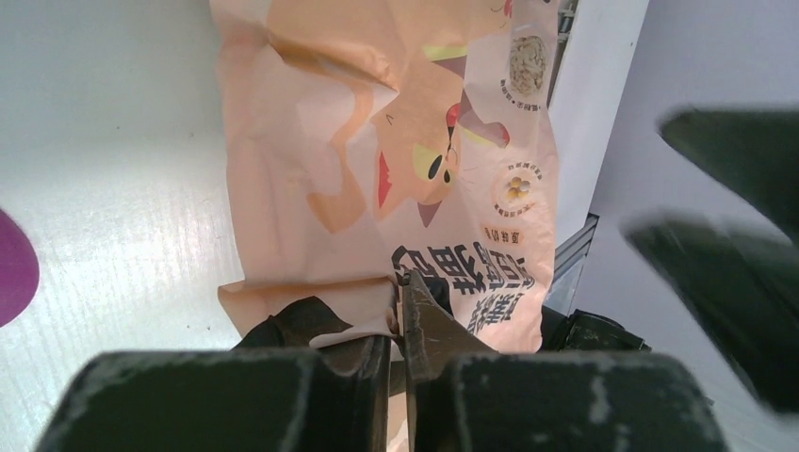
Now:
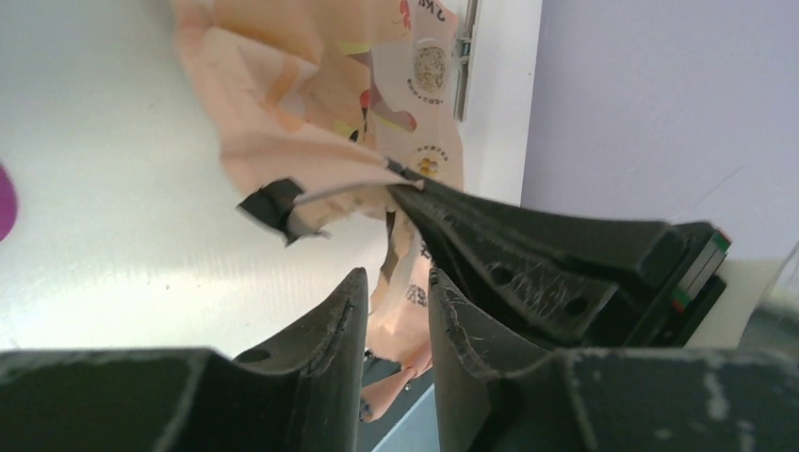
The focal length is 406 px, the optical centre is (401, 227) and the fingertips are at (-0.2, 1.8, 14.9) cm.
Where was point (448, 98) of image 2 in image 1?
[544, 95]
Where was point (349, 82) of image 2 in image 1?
[435, 98]
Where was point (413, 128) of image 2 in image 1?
[505, 142]
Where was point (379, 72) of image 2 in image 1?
[470, 76]
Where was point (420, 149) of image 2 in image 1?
[511, 166]
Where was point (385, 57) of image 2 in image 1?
[479, 57]
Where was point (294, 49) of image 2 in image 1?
[369, 72]
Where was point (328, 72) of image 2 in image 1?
[410, 90]
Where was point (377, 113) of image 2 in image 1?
[465, 126]
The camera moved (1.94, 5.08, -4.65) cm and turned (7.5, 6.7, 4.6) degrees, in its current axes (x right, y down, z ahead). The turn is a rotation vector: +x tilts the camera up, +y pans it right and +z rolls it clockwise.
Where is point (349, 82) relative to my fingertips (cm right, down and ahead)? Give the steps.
Match in image 1: (435, 98)
Lens distortion: small
Corrected for the turn = (435, 98) rotated by (-7.5, -6.7, -4.6) degrees = (379, 154)
Parallax in y = 154 - 82 = 72 px
Pixels from centre = 154 - 227 = -73 px
Depth = (focal length · move down - pixels from centre · move ahead) / parallax = (406 · 5.08 - (-73) · (-4.65)) / 72 = (2062.48 - 339.45) / 72 = 1723.03 / 72 = 23.9 cm
Right of the camera = (x - centre x) · depth / focal length = (349 - 401) · 23.9 / 406 = -3.1 cm
Down from the camera = (y - centre y) · depth / focal length = (82 - 227) · 23.9 / 406 = -8.5 cm
Offset = (right, down, depth) - fingertips = (-3.1, -8.5, 23.9) - (-0.2, 1.8, 14.9) = (-2.9, -10.3, 9.0) cm
Between the fingers? no
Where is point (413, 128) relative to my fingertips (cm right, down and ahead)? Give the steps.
Match in image 1: (505, 142)
Lens distortion: small
Corrected for the turn = (505, 142) rotated by (-7.5, -6.7, -4.6) degrees = (449, 192)
Parallax in y = 192 - 128 = 64 px
Pixels from centre = 192 - 227 = -35 px
Depth = (focal length · move down - pixels from centre · move ahead) / parallax = (406 · 5.08 - (-35) · (-4.65)) / 64 = (2062.48 - 162.75) / 64 = 1899.73 / 64 = 29.7 cm
Right of the camera = (x - centre x) · depth / focal length = (413 - 401) · 29.7 / 406 = 0.9 cm
Down from the camera = (y - centre y) · depth / focal length = (128 - 227) · 29.7 / 406 = -7.2 cm
Offset = (right, down, depth) - fingertips = (0.9, -7.2, 29.7) - (-0.2, 1.8, 14.9) = (1.1, -9.0, 14.8) cm
Between the fingers? no
